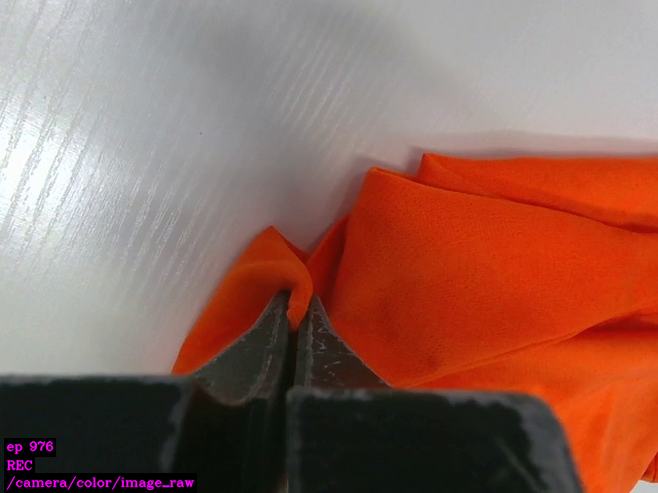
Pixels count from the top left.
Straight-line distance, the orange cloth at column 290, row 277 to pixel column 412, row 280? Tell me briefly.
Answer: Somewhere around 49 millimeters.
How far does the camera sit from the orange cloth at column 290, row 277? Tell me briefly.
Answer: The camera is 150 millimeters from the orange cloth at column 290, row 277.
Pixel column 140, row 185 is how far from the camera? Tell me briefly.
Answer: Pixel column 140, row 185 sits about 145 millimeters away.
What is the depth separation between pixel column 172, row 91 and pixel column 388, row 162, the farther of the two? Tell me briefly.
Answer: 35 millimeters farther.
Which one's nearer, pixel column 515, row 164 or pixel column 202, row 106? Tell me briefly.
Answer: Pixel column 202, row 106, by the look of it.
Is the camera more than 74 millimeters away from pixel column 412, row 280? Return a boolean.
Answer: True
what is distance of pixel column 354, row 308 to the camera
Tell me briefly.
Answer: Estimated at 170 millimeters.
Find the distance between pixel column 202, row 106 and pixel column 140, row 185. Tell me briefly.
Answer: About 33 millimeters apart.
